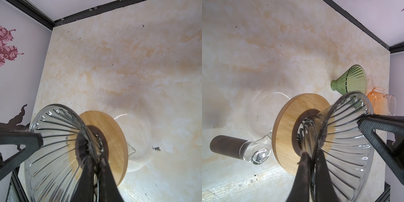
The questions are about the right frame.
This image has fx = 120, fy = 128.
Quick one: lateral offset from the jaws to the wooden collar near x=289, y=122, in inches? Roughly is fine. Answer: Left 1 in
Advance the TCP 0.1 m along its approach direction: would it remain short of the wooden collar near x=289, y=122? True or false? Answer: False
